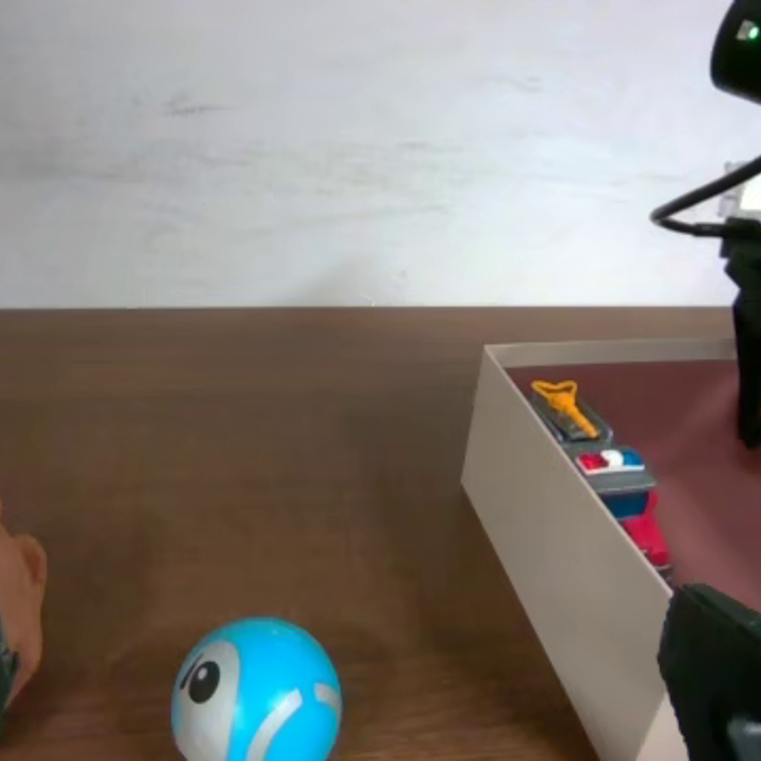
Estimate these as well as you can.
1. move needed by the fingertips to reach the blue ball, gripper frame
Left by 26mm / down by 112mm / forward by 84mm
